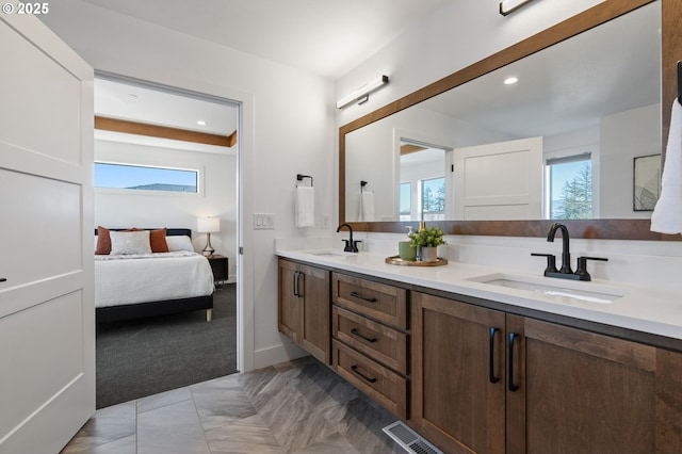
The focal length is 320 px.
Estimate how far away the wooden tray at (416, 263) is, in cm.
178.2
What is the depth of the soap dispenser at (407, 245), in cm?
186.2
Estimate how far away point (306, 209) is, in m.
2.625
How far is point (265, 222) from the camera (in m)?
2.529
